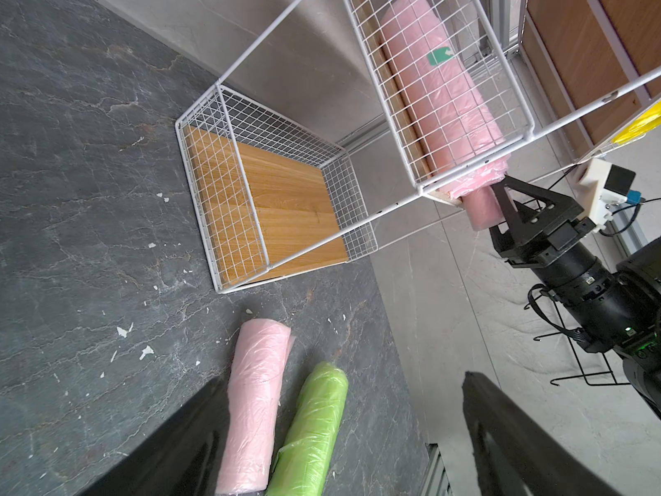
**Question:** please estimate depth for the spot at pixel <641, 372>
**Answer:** 24.9 centimeters

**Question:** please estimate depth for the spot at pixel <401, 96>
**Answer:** 21.1 centimeters

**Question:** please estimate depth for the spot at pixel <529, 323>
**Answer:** 54.8 centimeters

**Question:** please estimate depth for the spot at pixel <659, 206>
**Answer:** 43.8 centimeters

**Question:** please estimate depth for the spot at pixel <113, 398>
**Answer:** 22.0 centimeters

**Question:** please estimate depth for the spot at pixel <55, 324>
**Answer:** 20.8 centimeters

